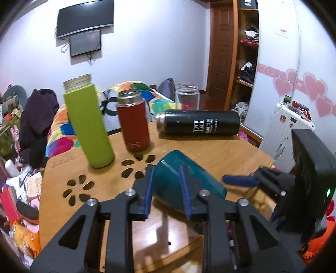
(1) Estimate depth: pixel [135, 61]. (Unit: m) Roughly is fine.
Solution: 1.54 metres.
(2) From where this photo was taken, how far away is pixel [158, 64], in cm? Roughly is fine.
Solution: 175 centimetres.
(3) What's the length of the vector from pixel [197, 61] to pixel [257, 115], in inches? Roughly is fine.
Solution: 60 inches.
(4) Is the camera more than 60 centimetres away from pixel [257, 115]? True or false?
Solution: True.
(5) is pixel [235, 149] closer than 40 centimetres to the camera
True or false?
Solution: True.
